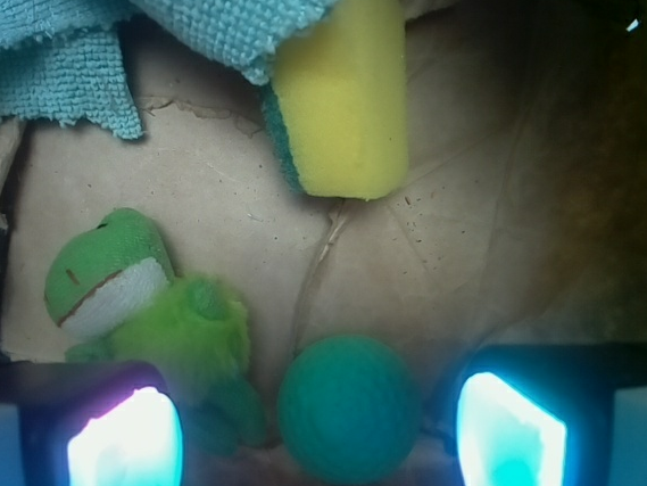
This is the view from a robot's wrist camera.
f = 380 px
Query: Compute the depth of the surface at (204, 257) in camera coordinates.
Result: 0.134 m
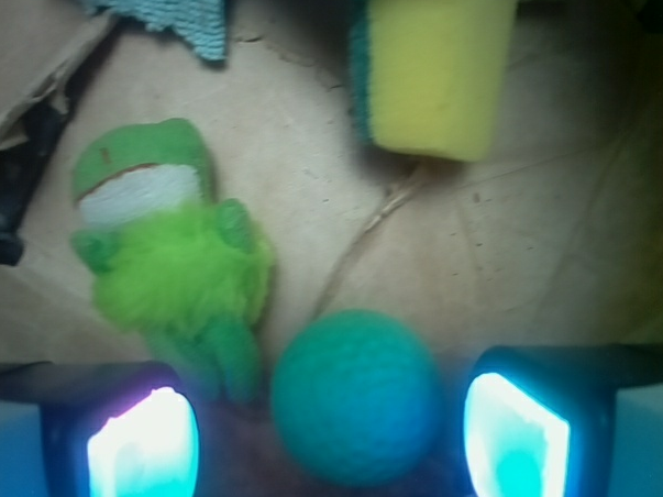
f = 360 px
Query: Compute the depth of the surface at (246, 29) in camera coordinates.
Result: 0.120 m
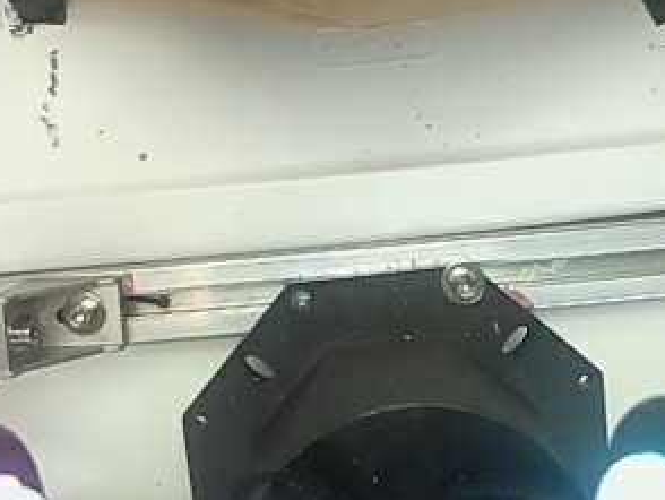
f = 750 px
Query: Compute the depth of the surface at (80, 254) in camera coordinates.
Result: 0.285 m
